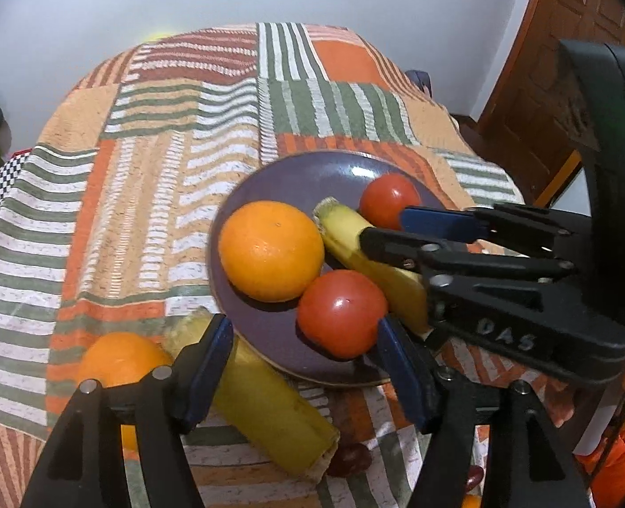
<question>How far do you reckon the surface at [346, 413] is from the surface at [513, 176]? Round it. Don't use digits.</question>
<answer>two hundred seven centimetres</answer>
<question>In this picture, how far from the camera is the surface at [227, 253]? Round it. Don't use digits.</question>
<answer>fifteen centimetres</answer>
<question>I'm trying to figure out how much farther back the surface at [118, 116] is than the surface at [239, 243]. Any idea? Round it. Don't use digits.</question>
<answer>nine centimetres</answer>
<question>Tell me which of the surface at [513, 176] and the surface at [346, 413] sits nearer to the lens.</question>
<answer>the surface at [346, 413]</answer>
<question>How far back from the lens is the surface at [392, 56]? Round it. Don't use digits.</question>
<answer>one hundred fourteen centimetres</answer>
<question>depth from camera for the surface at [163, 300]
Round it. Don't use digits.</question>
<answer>sixteen centimetres</answer>
